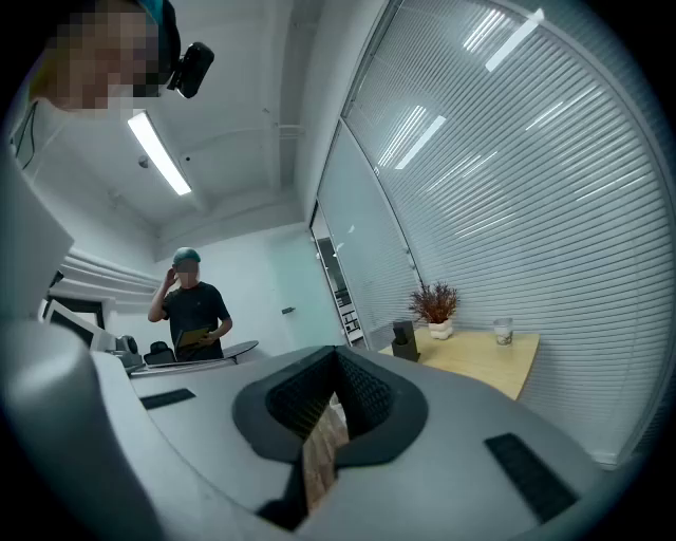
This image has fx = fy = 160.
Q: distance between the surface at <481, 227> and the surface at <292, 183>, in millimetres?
3456 millimetres
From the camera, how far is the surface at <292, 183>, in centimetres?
307.3 centimetres
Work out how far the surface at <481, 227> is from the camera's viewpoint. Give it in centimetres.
45.7 centimetres
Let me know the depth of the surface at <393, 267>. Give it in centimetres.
104.1 centimetres
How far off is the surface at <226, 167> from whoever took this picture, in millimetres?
2083 millimetres
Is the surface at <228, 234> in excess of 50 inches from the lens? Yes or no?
yes
